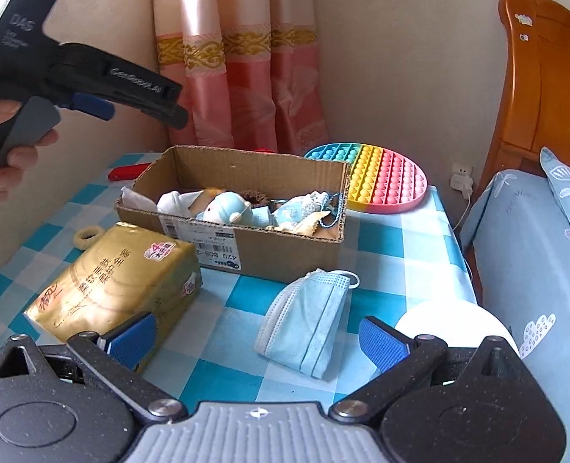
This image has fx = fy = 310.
<question>Tell me the distance from the viewpoint to pixel (293,249).
A: 565 mm
B: 60 mm
C: 127 mm
D: 268 mm</question>
<answer>D</answer>
<question>Which sits further from the lens, pixel (234,45) or pixel (112,71)?
A: pixel (112,71)
B: pixel (234,45)</question>
<answer>B</answer>
<question>Calculate the distance from pixel (48,81) to pixel (164,6).
A: 339 mm
B: 529 mm</question>
<answer>B</answer>
<question>From this vantage point, how far off is pixel (48,81)?
A: 774 mm
B: 425 mm
C: 128 mm
D: 233 mm</question>
<answer>C</answer>
<question>Estimate the distance between the camera and pixel (428,88).
A: 6249 mm
B: 1759 mm
C: 3316 mm
D: 933 mm</question>
<answer>D</answer>
<question>Is distance camera to pixel (291,70) smaller than 1600 mm?
A: Yes
B: No</question>
<answer>A</answer>
